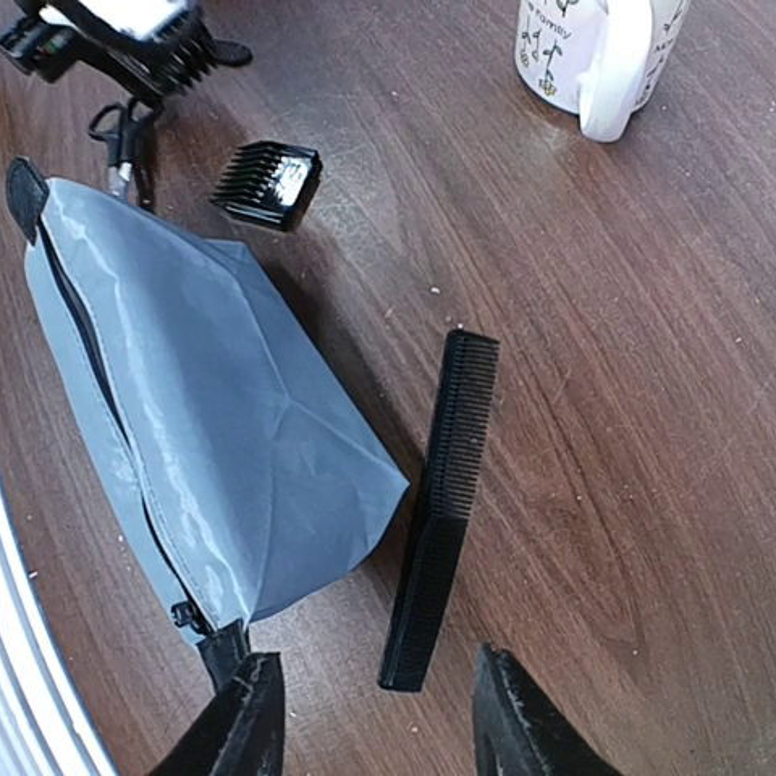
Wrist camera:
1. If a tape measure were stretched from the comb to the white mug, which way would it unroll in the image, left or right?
right
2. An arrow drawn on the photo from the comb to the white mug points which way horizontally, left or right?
right
